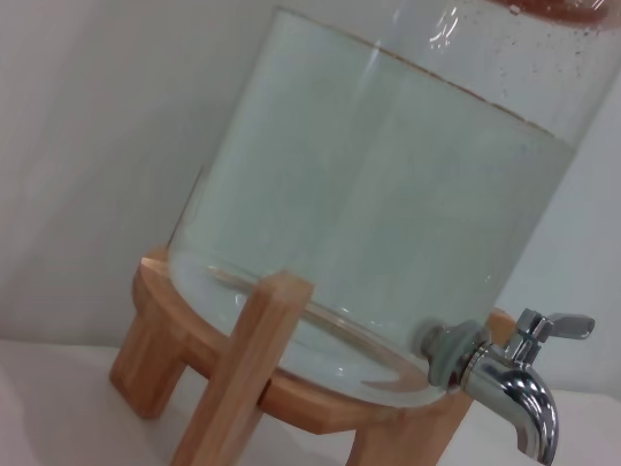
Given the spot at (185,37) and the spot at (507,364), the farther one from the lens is the spot at (185,37).
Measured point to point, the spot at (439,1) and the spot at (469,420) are 16.7 in apart.
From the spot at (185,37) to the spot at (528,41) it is 7.6 in.
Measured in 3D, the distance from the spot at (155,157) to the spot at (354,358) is 6.9 in.
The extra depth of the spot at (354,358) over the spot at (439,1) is 1.8 in.
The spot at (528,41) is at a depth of 9.9 in.
